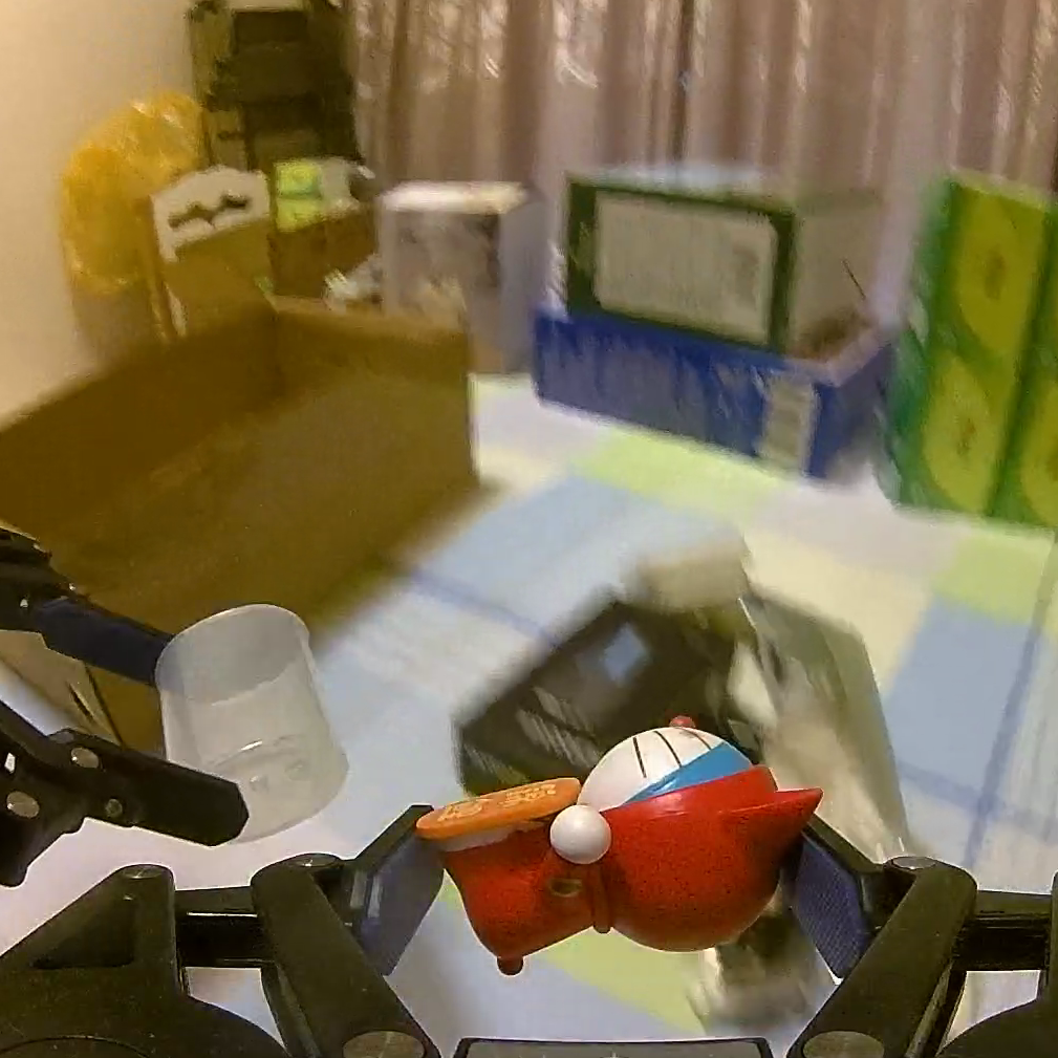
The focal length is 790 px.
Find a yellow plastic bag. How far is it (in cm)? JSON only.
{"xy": [145, 146], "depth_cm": 121.4}
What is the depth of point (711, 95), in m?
1.308
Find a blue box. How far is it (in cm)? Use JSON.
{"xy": [780, 411], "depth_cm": 58.9}
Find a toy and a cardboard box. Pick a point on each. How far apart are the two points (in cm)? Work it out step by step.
Toy: pixel (669, 846), depth ≈ 11.9 cm
Cardboard box: pixel (250, 458), depth ≈ 36.3 cm
Gap across the image ≈ 23.0 cm
Depth gap = 36.3 - 11.9 = 24.4 cm
Distance = √(gap across the image² + depth gap²) = √(23.0² + 24.4²) = 33.5 cm
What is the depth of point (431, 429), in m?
0.508
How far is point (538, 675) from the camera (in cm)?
35.6
